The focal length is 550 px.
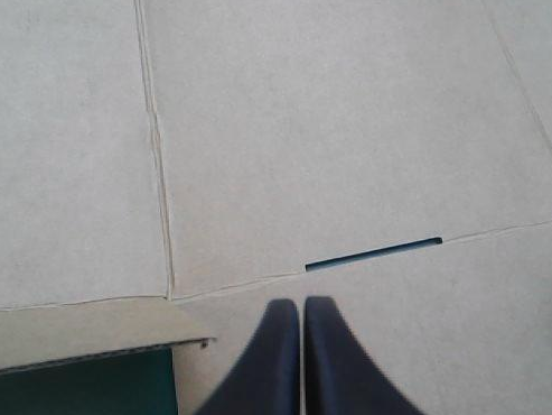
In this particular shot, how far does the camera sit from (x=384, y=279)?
23.1cm

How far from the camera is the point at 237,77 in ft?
0.891

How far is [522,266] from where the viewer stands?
229mm

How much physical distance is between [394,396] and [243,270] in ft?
0.528

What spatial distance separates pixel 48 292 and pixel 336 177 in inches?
5.21

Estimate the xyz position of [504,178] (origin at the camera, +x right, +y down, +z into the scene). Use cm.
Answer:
(10.1, -1.3, 24.2)

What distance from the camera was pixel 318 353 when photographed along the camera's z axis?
0.301 ft

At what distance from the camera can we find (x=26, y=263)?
0.802ft

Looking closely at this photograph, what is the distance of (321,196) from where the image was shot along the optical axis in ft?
0.808

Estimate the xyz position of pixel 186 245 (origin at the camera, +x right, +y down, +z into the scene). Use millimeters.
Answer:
(-39, 16, 243)

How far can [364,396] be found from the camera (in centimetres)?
7.9

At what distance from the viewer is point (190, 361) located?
0.741ft

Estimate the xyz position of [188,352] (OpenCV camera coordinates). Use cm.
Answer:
(-3.5, 5.9, 22.7)

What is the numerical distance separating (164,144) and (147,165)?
0.043 ft

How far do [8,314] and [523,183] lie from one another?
0.223 m

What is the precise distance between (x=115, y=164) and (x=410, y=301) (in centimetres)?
14.5

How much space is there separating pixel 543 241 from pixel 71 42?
24.3 cm

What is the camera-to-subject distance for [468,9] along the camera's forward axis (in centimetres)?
27.4
